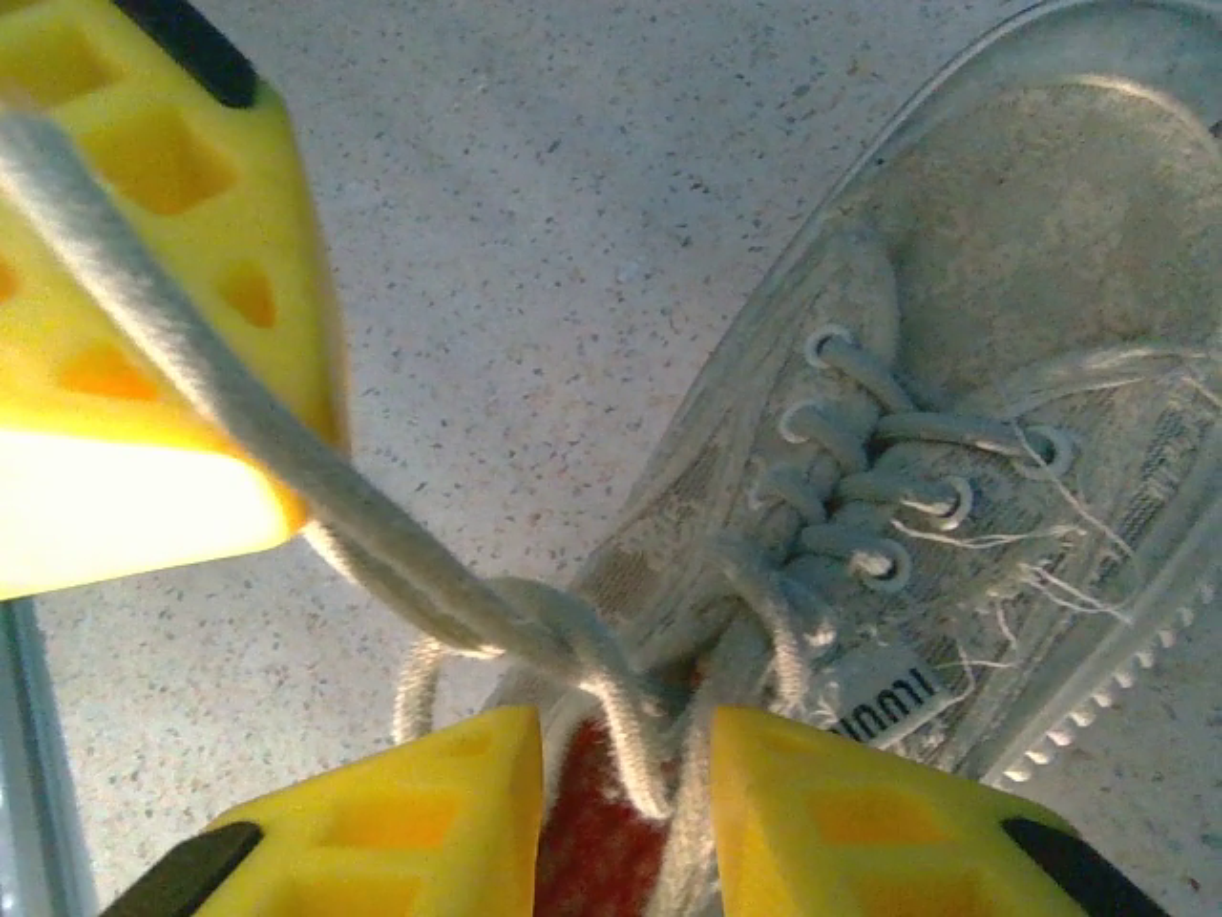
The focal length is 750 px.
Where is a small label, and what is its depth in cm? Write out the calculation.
Location: (881, 692)
Edge pixels: (846, 654), (904, 734)
Size in the image = √((904 - 846)² + (734 - 654)²) = 99 px
True size ≈ 1.4 cm
Depth = focal length · true size / size in the image = 750 · 1.4 / 99 = 10.6 cm
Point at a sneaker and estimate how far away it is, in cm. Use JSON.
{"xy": [944, 440], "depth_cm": 12.0}
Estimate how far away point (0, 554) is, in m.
0.06
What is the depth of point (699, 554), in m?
0.13
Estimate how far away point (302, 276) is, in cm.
6.9
